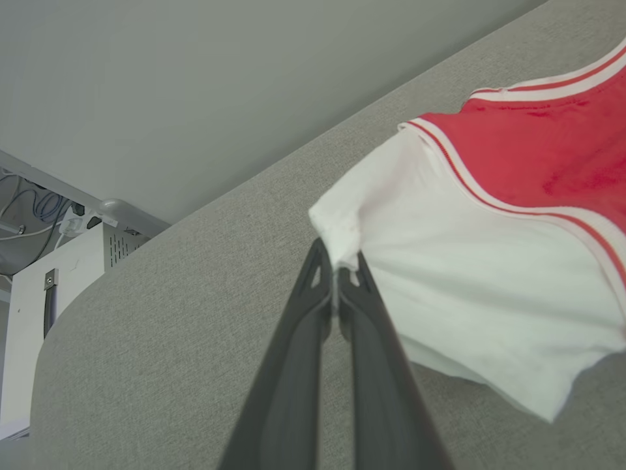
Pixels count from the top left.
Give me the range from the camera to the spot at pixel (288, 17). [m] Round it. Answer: Around 0.37 m.
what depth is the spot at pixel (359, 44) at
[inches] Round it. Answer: Roughly 17 in.
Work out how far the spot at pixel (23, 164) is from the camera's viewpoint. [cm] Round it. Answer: Depth: 43 cm.
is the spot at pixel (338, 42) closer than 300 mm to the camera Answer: no
